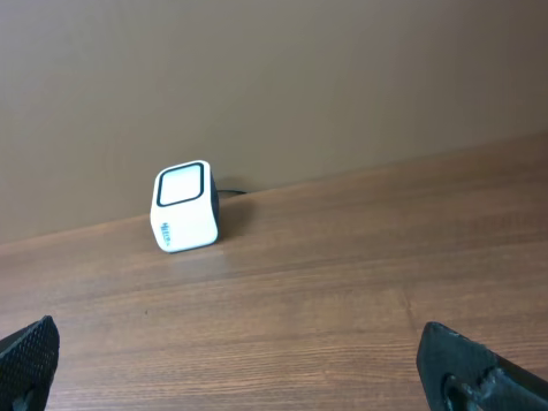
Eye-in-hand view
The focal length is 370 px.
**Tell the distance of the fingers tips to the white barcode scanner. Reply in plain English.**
approx 422 mm

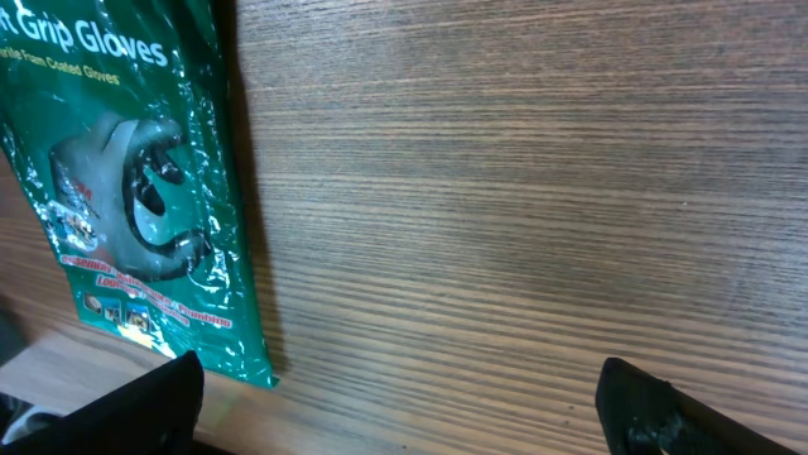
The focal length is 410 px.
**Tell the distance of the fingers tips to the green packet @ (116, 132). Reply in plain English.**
approx 148 mm

